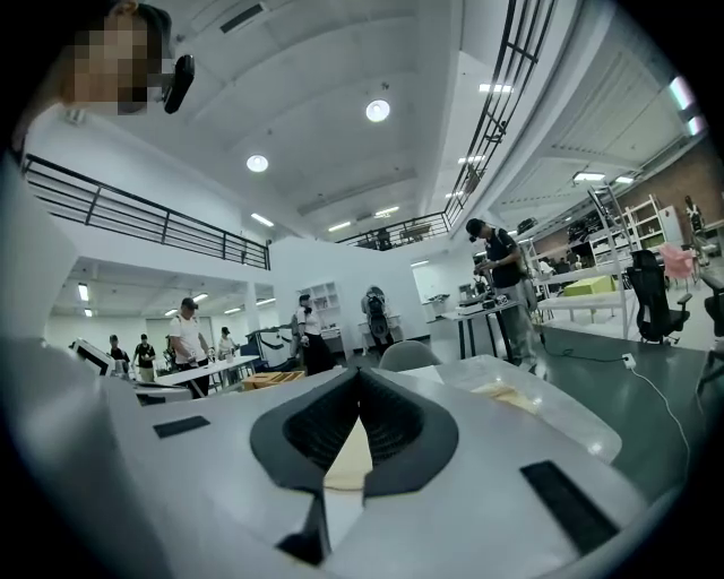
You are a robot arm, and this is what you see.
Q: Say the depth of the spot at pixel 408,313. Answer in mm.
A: 3936 millimetres
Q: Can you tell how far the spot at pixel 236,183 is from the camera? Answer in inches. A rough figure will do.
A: 157 inches
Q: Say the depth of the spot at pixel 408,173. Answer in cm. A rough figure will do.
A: 616 centimetres
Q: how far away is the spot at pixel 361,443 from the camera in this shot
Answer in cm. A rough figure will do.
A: 34 centimetres
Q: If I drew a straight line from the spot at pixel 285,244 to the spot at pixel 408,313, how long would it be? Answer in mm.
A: 4008 millimetres
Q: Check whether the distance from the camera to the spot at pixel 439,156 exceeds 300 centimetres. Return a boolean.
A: true
